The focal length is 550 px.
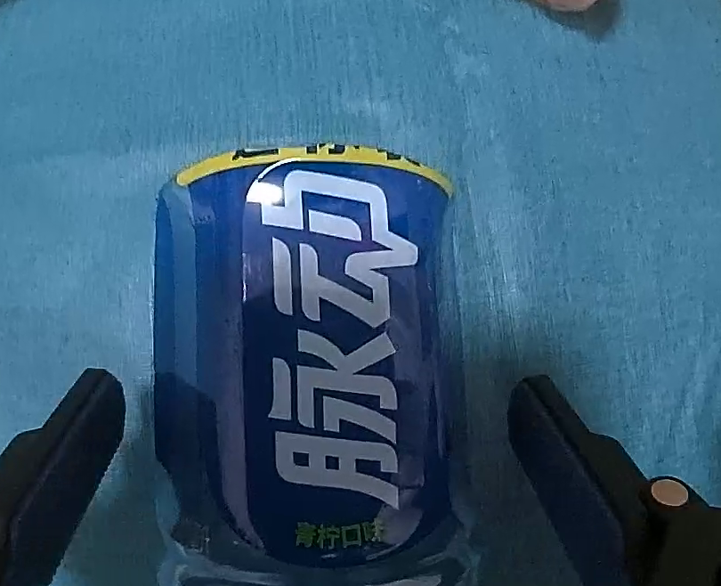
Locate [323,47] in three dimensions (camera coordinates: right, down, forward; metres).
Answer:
(-0.011, -0.076, 0.159)

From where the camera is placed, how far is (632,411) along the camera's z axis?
0.146 m

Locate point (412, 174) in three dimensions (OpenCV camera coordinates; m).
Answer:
(0.009, -0.020, 0.092)

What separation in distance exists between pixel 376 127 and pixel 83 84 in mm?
95

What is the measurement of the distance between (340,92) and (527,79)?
61mm

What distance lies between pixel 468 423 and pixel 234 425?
0.079 meters

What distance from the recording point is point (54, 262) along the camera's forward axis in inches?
5.51

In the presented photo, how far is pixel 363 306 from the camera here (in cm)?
8.4

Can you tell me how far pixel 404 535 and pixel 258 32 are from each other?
0.148 m

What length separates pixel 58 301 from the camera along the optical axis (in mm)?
138

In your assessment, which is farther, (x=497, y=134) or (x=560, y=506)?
(x=497, y=134)

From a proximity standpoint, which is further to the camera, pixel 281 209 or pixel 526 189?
pixel 526 189

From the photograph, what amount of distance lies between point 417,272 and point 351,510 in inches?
1.54

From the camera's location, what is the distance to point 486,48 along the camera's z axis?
163mm

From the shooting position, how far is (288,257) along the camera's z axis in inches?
3.28

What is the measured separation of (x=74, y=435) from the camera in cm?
8.6

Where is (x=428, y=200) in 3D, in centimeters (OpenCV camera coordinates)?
(1.2, -1.6, 9.4)

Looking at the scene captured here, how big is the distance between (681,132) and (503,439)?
0.123 metres

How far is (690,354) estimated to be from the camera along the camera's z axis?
0.151 m

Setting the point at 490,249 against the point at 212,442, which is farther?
the point at 490,249

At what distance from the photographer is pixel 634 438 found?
14.5cm
